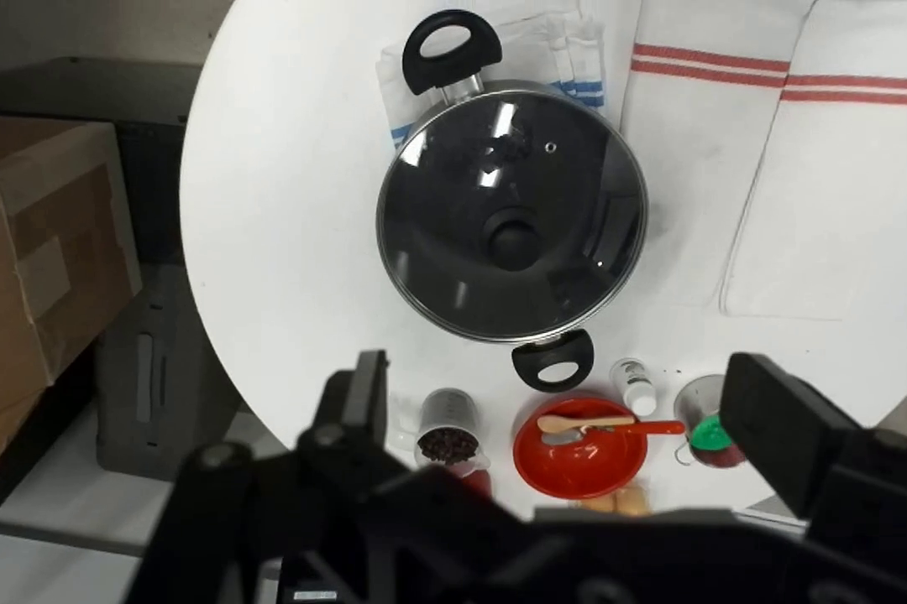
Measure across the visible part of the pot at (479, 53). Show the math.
Actual size ≈ 24.6 cm
Opposite edges: (425, 316), (570, 97)
Size in the image = √((570 - 425)² + (316 - 97)²) = 263 px
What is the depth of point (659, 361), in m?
0.76
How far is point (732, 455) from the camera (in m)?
0.75
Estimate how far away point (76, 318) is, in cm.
84.6
